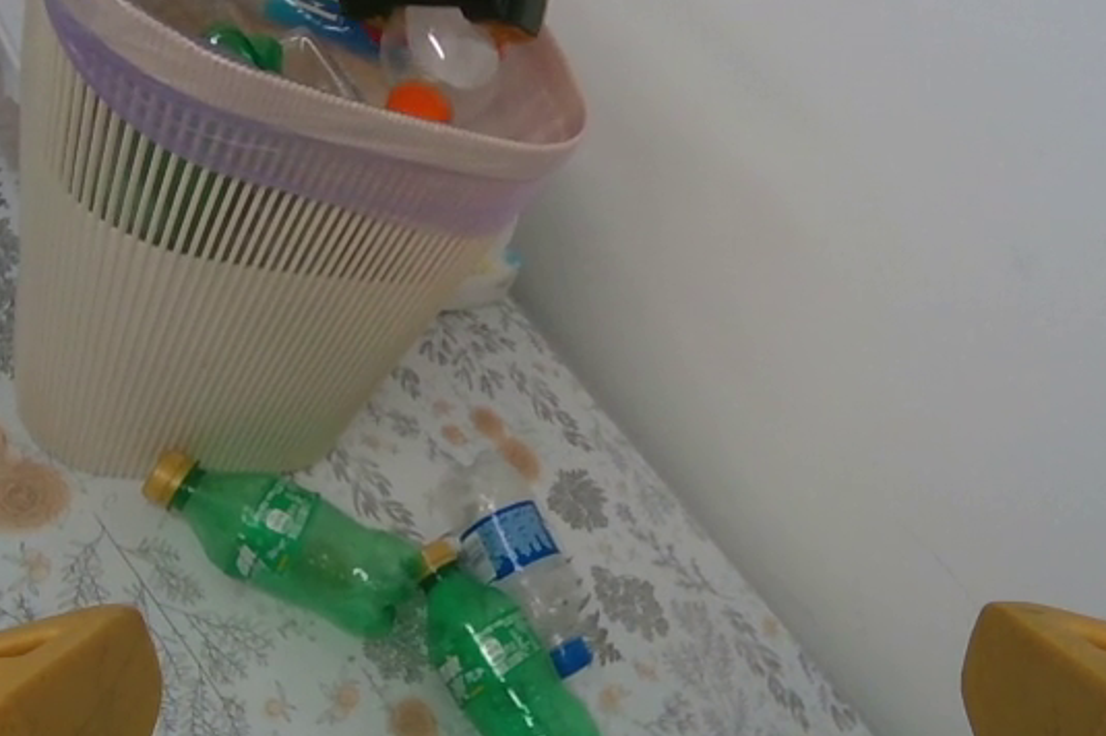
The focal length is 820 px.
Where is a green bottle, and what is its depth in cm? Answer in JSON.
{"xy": [271, 532], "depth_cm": 44.4}
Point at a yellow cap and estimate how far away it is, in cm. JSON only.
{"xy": [174, 466], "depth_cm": 45.2}
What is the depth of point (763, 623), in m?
0.688
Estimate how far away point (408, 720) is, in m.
0.475
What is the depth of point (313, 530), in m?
0.456
